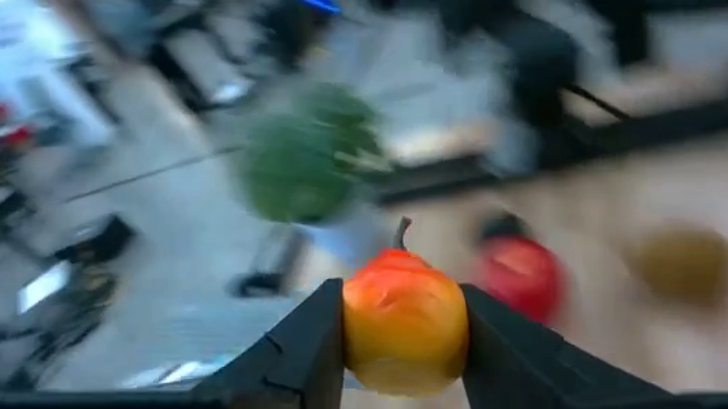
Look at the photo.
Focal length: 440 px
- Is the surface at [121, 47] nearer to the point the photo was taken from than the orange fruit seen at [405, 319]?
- nope
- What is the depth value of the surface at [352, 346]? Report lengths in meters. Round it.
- 0.09 meters
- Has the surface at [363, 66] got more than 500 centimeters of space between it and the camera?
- nope
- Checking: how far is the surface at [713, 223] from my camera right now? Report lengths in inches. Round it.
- 15 inches
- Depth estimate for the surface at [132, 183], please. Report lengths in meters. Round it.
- 4.06 meters
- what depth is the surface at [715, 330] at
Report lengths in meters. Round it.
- 0.33 meters
